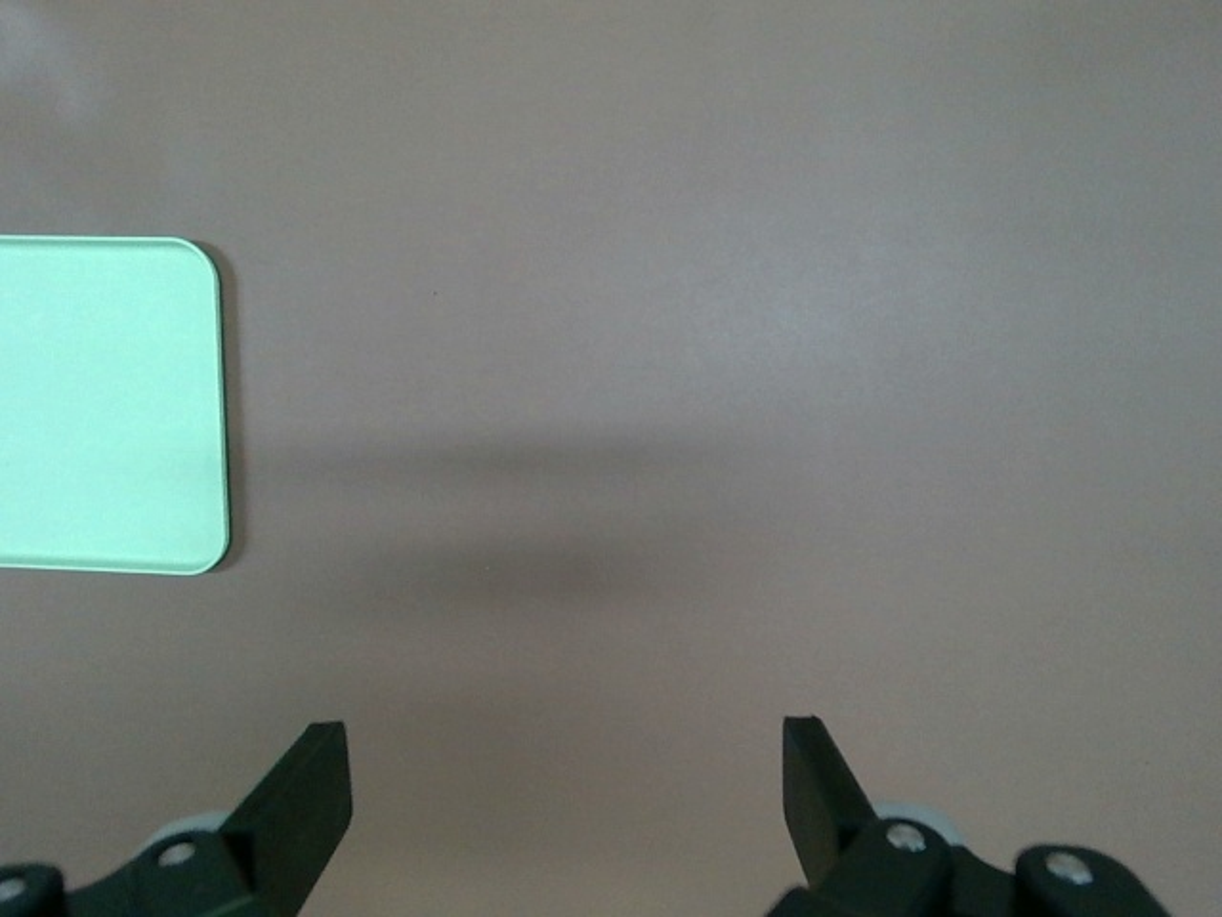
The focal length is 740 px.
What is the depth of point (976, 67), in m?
0.512
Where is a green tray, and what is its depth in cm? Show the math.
Pixel: (111, 377)
Edges: (114, 239), (114, 570)
Apparent size = 570 - 239 = 331 px
True size: about 26.5 cm
Depth = focal length * true size / apparent size = 740 * 26.5 / 331 = 59.2 cm
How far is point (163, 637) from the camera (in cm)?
61.0
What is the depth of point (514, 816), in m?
0.605
